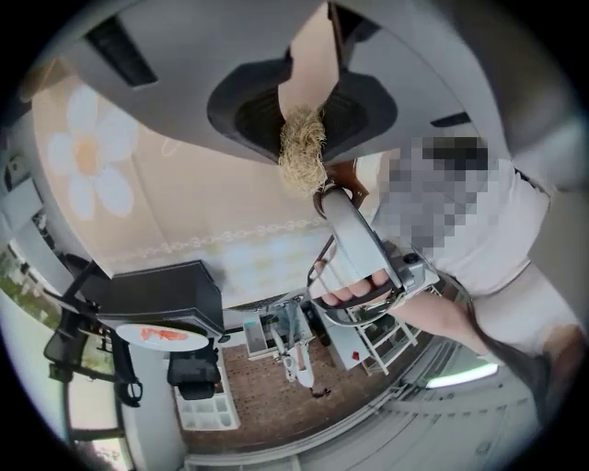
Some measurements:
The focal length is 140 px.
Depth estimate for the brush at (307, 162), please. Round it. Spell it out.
Nine centimetres
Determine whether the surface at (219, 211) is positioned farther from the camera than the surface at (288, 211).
No
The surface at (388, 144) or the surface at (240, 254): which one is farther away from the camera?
The surface at (240, 254)
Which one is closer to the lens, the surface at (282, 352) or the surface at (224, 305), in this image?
The surface at (224, 305)
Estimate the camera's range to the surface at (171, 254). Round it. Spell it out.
Seventeen centimetres
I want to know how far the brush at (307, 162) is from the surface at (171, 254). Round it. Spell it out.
Twenty-four centimetres
